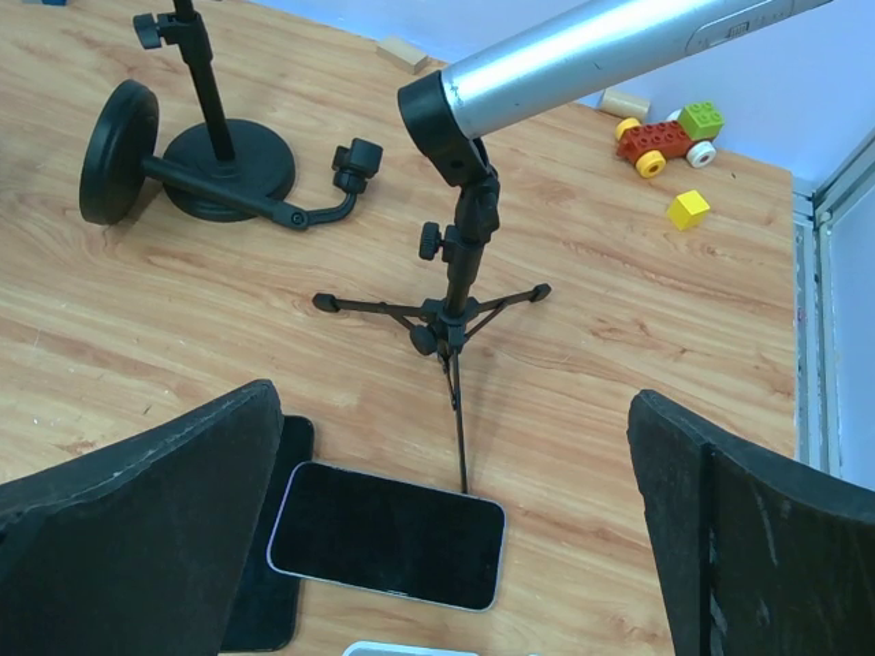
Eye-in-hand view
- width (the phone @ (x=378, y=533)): 6.9 cm
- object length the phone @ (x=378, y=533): 14.6 cm
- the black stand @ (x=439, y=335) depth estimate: 40.6 cm
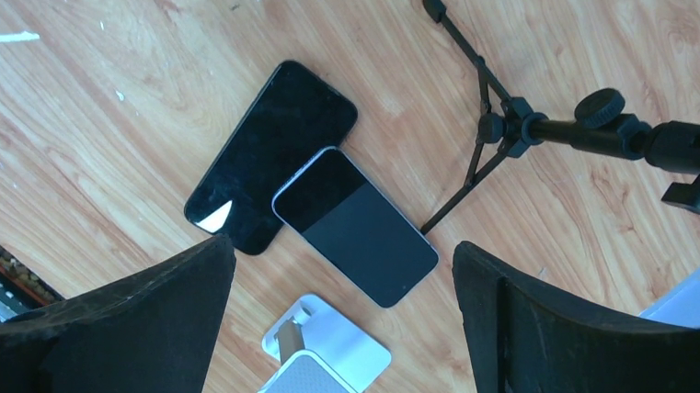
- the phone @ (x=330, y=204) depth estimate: 31.4 cm
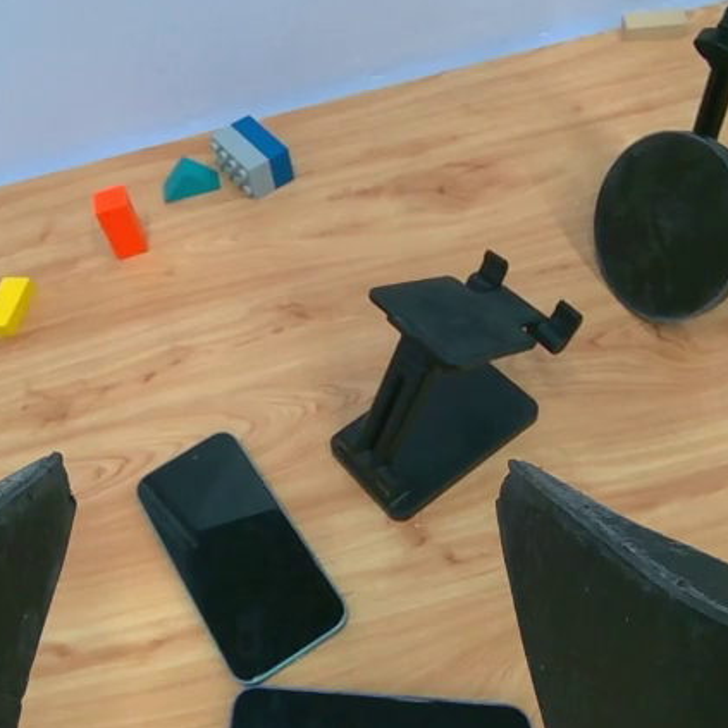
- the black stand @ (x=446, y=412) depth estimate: 45.9 cm
